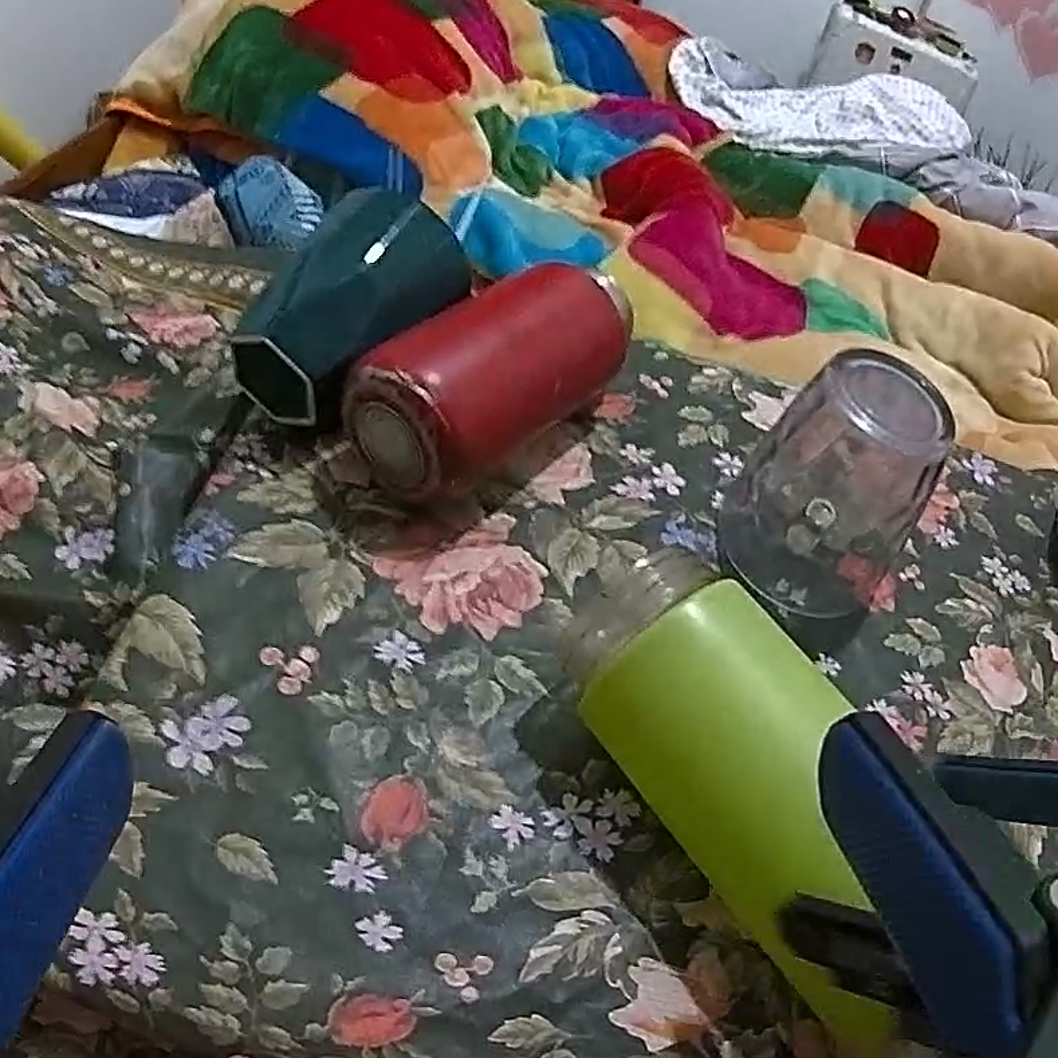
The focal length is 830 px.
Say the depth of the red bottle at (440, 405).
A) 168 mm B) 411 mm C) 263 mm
C
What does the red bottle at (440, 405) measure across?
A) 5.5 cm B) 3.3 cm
A
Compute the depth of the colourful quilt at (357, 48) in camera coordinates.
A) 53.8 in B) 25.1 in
B
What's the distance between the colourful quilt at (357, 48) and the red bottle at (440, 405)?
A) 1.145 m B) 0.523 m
B
